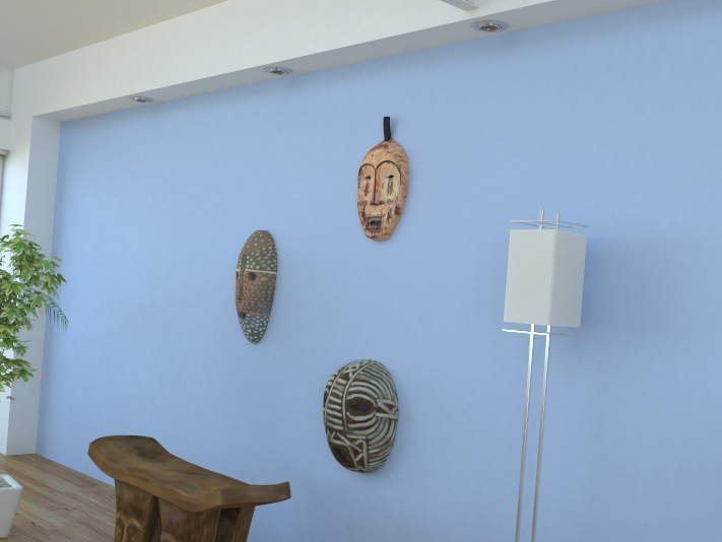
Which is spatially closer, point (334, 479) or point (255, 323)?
point (334, 479)

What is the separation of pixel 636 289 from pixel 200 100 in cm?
270

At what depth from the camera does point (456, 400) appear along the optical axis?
337cm

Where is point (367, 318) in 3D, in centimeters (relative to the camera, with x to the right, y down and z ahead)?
(2, 20, 374)

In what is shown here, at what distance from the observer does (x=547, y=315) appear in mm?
2825

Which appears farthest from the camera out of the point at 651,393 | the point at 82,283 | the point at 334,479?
the point at 82,283

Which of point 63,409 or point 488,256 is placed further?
point 63,409

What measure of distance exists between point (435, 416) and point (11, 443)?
137 inches

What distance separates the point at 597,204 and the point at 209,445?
2379 millimetres

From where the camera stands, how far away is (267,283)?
13.7 feet

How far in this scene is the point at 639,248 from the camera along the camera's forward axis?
2.90 m

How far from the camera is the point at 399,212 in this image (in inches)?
143

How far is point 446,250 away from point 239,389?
1.42 meters

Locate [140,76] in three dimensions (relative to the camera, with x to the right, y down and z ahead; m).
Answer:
(-1.18, -1.04, 4.82)

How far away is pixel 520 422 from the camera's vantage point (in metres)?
3.16

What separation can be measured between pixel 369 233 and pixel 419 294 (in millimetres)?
361

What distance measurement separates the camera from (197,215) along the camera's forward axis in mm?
4691

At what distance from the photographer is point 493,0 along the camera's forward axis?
3.14 m

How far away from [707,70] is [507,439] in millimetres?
1380

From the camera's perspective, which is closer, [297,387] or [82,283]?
[297,387]

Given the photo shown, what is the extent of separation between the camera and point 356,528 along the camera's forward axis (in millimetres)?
3692

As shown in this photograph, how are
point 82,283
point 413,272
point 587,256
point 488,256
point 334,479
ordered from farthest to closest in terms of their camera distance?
point 82,283 → point 334,479 → point 413,272 → point 488,256 → point 587,256

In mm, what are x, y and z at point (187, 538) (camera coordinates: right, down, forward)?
(-641, 987, 3279)
